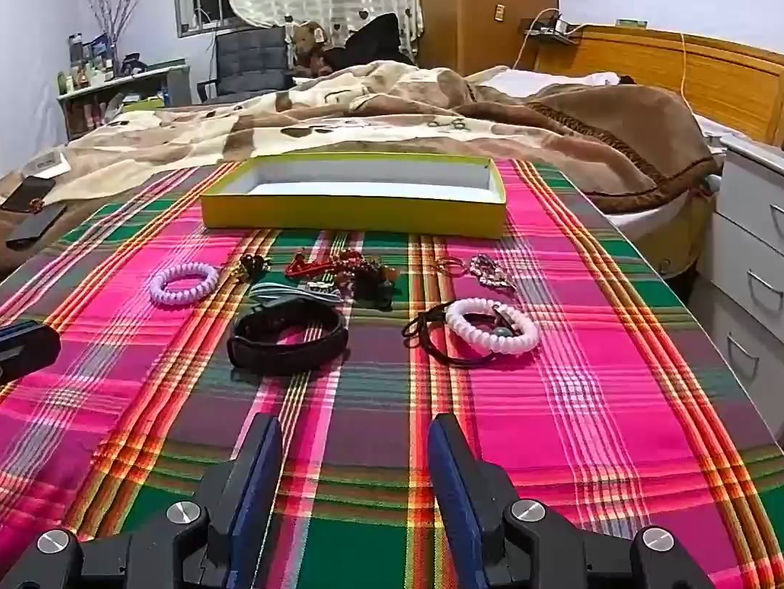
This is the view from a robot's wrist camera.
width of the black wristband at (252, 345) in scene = 68 millimetres.
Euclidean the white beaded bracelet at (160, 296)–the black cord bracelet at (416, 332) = 180 millimetres.
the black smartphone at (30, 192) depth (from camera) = 761 millimetres.
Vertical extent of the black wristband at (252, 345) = 16 millimetres.
